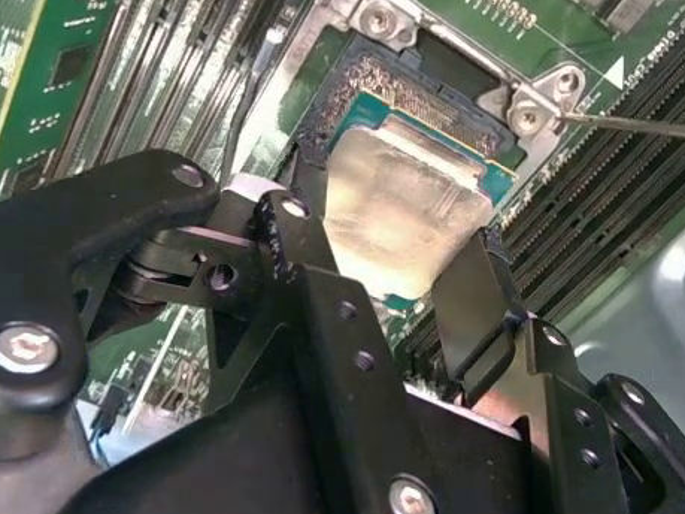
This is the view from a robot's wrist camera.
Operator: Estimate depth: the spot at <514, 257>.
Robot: 183 millimetres
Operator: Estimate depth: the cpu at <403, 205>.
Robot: 142 millimetres
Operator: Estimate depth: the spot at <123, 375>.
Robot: 219 millimetres
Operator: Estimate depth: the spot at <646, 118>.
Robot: 156 millimetres
